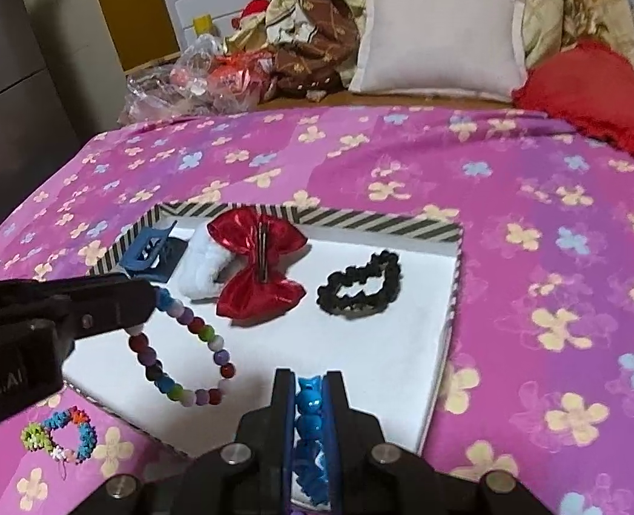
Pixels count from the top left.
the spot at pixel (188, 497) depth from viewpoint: 2.3 inches.
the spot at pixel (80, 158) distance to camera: 28.4 inches.
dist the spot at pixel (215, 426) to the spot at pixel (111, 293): 5.5 inches.
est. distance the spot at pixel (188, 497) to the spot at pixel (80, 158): 35.1 inches.
